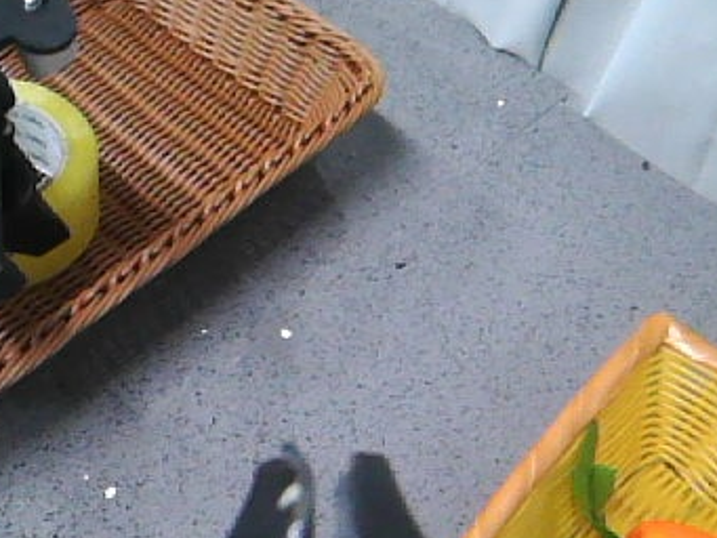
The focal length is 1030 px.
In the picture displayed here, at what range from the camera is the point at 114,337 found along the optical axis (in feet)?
1.750

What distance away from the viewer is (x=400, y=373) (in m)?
0.549

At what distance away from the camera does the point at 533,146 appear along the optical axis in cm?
66.5

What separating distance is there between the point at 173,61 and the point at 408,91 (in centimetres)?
15.4

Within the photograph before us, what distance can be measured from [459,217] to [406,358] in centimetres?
10.8

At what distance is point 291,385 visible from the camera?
534 mm

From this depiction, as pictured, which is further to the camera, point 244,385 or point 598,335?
point 598,335

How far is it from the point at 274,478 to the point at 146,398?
1.401 feet

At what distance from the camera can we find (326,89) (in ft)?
1.983

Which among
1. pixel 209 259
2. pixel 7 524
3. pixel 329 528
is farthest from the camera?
pixel 209 259

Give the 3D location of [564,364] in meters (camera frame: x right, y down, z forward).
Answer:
(0.112, 0.052, 0.569)

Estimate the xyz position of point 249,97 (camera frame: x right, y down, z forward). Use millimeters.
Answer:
(-68, -106, 633)

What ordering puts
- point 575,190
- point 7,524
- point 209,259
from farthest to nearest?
1. point 575,190
2. point 209,259
3. point 7,524

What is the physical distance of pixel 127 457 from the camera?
19.53 inches

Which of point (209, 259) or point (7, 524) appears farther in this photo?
point (209, 259)

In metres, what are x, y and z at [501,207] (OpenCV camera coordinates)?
(0.087, -0.038, 0.630)

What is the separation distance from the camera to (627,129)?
2.193ft

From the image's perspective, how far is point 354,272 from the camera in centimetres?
58.4

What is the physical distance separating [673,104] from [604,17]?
80 millimetres

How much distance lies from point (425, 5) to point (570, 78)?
0.384 ft

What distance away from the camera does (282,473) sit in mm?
111

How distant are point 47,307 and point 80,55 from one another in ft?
0.623

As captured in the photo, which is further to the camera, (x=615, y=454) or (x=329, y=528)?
(x=615, y=454)
